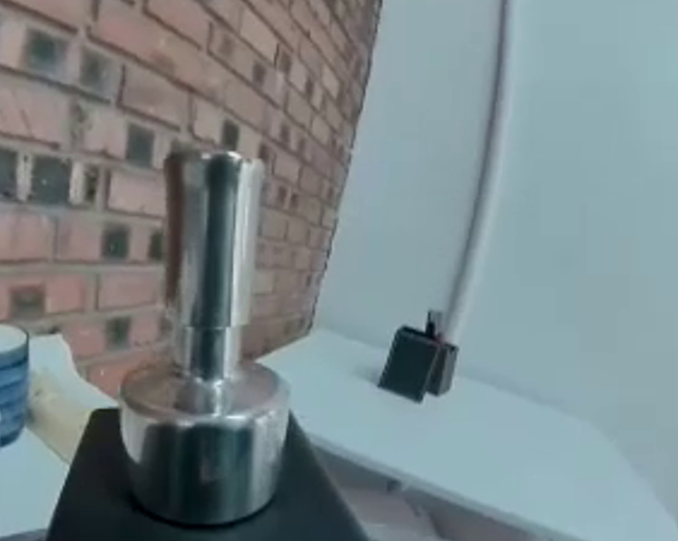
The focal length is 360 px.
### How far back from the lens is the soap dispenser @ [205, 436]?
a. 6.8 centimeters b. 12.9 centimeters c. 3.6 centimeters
a

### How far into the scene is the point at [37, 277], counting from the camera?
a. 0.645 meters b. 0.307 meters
b

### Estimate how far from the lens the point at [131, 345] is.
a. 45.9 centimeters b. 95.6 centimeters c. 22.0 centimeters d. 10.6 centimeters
a

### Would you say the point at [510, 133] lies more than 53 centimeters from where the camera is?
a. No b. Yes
b

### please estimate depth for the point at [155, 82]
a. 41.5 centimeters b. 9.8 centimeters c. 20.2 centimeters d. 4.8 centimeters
a

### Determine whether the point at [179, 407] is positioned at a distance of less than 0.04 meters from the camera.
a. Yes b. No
b

